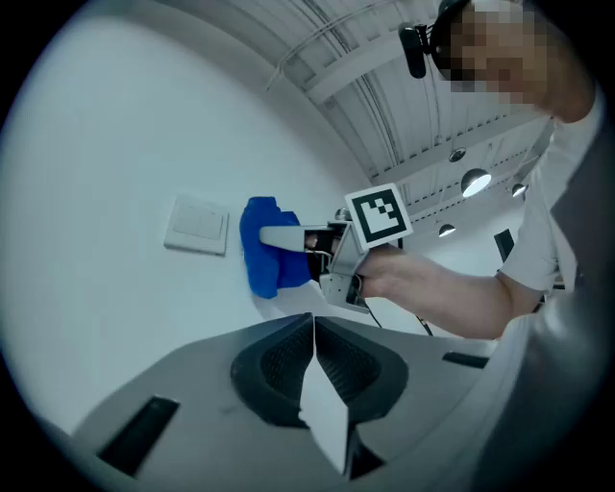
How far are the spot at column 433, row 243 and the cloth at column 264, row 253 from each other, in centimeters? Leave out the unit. 512.8
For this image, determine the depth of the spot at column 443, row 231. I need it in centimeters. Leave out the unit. 312.6
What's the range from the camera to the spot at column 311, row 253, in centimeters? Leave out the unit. 19.7
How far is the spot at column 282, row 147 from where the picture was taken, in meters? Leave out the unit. 0.468
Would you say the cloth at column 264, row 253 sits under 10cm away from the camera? Nope
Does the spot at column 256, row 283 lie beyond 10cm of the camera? Yep
